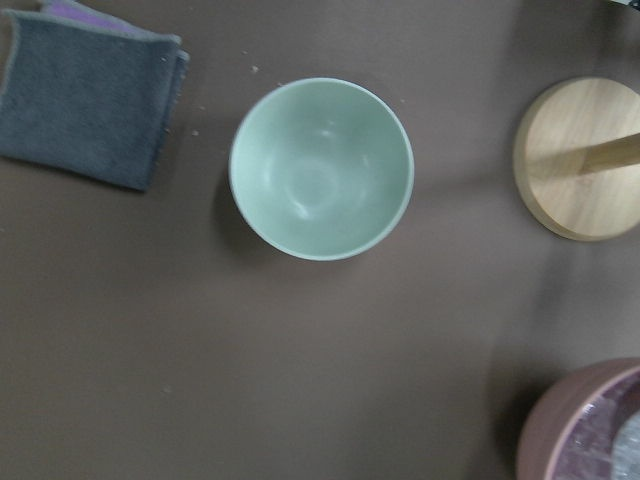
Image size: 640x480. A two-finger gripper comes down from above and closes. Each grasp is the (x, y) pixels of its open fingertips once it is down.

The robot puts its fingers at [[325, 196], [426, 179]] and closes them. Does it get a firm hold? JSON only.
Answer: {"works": true}

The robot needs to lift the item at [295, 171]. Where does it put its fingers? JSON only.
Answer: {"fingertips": [[245, 108], [322, 180]]}

